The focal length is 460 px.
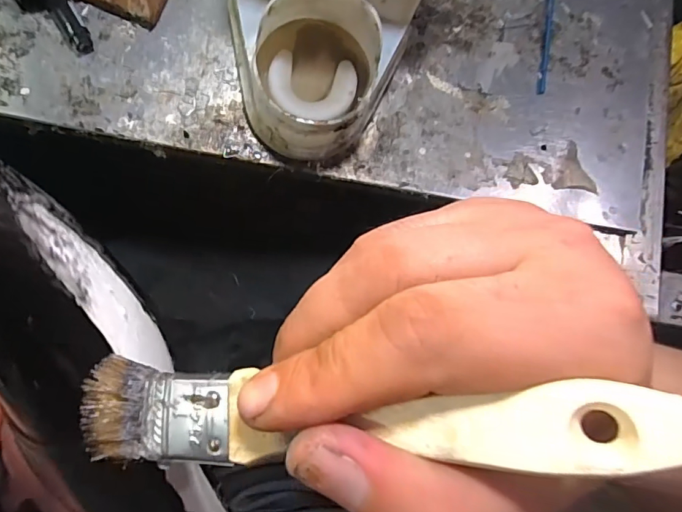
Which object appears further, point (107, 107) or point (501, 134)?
point (501, 134)

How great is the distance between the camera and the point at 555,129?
0.410 meters

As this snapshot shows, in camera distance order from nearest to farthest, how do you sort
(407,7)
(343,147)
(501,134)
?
(407,7)
(343,147)
(501,134)

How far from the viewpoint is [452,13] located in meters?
0.400

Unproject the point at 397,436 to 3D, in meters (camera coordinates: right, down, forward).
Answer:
(0.012, 0.041, 0.107)

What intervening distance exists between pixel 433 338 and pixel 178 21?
0.365 metres

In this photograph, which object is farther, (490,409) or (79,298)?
(79,298)

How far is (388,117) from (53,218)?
0.941ft

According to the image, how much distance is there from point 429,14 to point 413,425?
1.265 feet

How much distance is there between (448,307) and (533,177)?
0.343 metres

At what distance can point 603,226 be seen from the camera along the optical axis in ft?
1.358

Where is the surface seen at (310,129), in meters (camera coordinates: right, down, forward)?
(-0.022, -0.088, 0.313)

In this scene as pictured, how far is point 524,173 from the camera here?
401 mm

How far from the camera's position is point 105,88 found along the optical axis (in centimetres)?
33.8

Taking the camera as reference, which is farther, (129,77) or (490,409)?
(129,77)

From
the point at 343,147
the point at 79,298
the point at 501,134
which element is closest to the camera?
the point at 79,298

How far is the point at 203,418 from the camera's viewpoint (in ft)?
0.402

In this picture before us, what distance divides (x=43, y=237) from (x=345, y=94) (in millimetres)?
242

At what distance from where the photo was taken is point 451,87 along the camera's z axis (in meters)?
0.393

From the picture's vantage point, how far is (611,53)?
1.398ft

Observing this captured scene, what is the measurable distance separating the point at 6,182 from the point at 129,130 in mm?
224

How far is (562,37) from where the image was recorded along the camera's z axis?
416 millimetres

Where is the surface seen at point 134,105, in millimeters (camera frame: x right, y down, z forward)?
(-161, -117, 342)
